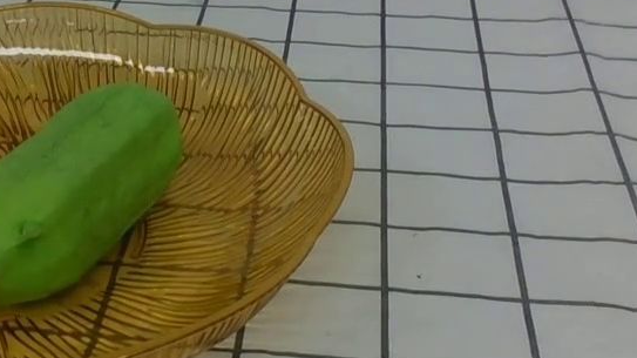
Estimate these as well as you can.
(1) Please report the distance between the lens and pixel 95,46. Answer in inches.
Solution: 18.3 in
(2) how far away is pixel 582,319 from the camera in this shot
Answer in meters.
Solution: 0.374 m
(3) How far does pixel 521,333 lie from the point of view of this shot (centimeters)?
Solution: 36.4 cm
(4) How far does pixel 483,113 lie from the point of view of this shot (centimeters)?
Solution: 49.9 cm
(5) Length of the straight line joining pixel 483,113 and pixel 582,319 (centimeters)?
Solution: 14.8 cm
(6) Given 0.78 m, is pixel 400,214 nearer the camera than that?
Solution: yes
